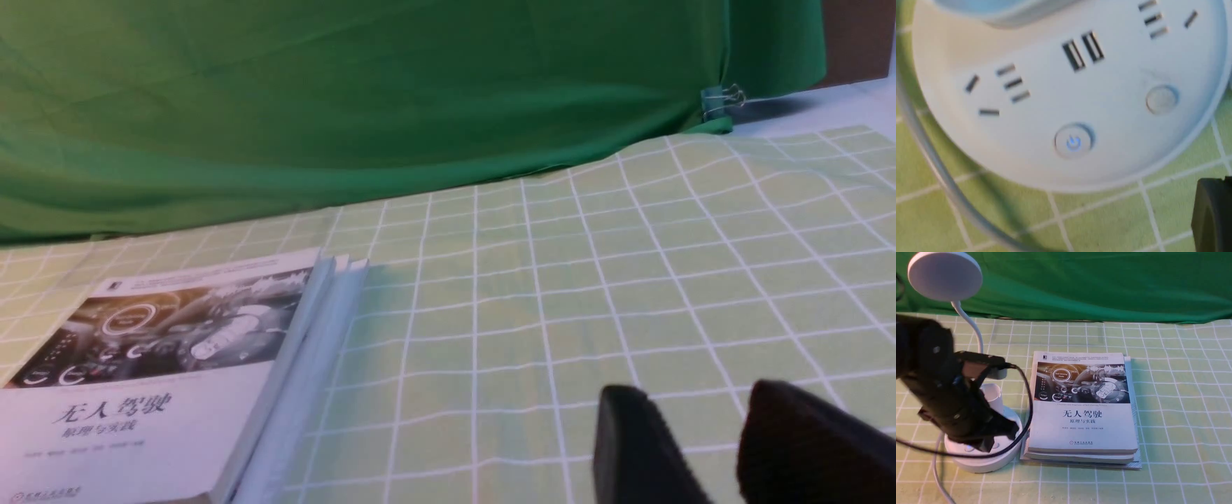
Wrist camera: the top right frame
[request] To grasp the plain button at 1162,99, what opening width is needed? In millimetres, please. Return JSON.
[reply] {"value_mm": 15}
[request] How far is the power button at 1073,141 from where the picture was taken? In millimetres, please. Return JSON.
[reply] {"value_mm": 163}
